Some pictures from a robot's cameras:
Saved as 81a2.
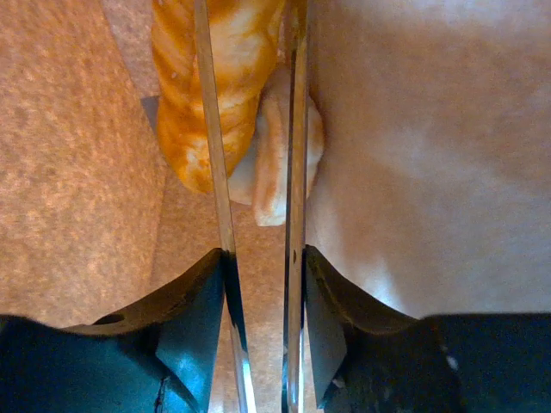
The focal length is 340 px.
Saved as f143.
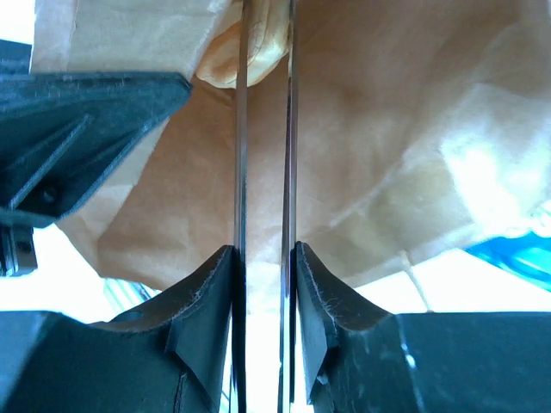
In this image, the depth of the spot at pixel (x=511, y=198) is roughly 146 mm.
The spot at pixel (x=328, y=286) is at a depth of 94 mm.
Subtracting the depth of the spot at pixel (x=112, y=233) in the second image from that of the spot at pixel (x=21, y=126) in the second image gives -94 mm.
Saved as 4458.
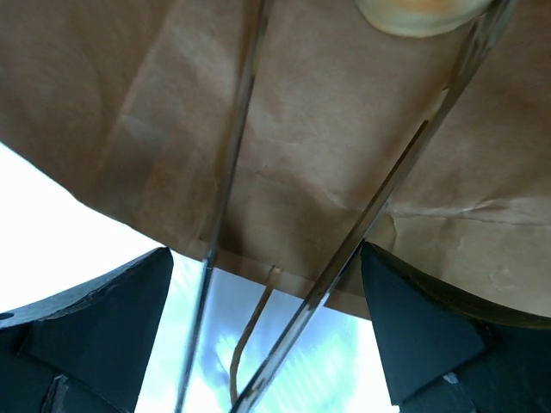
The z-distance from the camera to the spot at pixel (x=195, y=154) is 156 mm.
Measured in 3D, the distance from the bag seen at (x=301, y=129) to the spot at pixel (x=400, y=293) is 79 mm.
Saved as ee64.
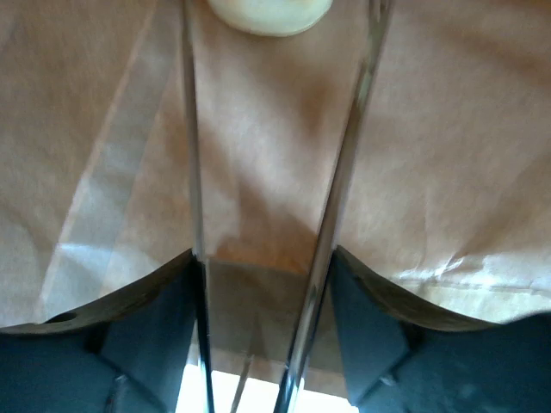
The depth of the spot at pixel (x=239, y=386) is 136 mm.
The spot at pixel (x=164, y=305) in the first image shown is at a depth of 83 mm.
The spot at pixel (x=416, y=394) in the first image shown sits 36 mm from the camera.
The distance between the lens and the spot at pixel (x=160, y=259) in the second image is 211 mm.
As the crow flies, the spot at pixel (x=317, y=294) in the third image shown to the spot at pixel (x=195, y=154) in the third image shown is 84 mm.
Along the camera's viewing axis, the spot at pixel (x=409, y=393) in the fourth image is 62 mm out.
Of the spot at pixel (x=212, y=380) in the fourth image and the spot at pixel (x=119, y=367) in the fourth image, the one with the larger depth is the spot at pixel (x=212, y=380) in the fourth image.
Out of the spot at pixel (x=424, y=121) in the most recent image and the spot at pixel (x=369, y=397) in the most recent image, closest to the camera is the spot at pixel (x=369, y=397) in the most recent image.
